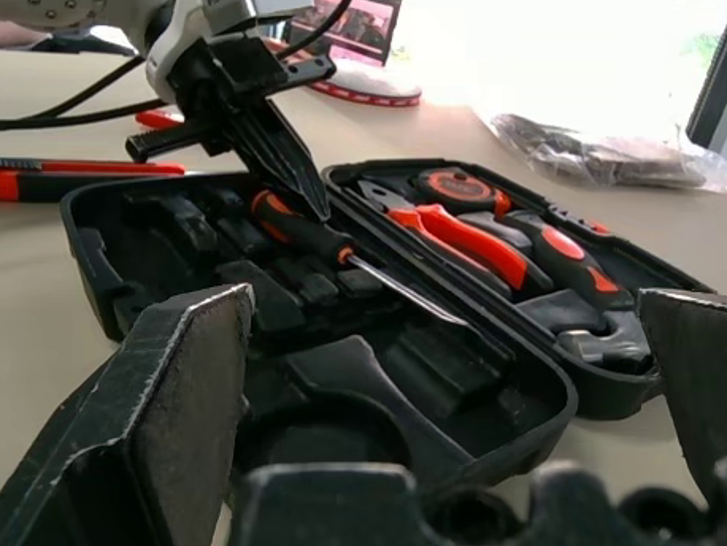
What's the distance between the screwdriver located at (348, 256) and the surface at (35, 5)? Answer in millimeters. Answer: 205 mm
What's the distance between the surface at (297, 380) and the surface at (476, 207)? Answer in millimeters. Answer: 216 mm
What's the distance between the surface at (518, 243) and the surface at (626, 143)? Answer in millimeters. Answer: 331 mm
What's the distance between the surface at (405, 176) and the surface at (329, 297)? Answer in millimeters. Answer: 184 mm
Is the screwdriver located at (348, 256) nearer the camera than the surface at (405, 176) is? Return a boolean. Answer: True
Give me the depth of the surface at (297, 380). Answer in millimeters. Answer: 229 mm
